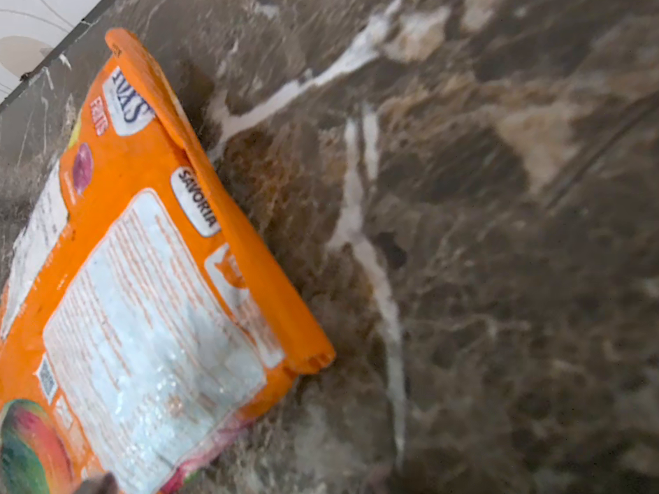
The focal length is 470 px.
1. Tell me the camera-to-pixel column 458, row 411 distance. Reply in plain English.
It's about 9.5 cm away.
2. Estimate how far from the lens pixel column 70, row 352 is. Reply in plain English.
It's 12.6 cm away.
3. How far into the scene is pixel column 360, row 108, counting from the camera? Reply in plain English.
The depth is 11.4 cm.
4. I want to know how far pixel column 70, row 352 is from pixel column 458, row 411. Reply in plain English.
It's about 10.4 cm.
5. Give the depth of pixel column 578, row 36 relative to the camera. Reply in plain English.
Its depth is about 9.0 cm.
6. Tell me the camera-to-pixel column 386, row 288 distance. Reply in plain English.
That's 10.6 cm.
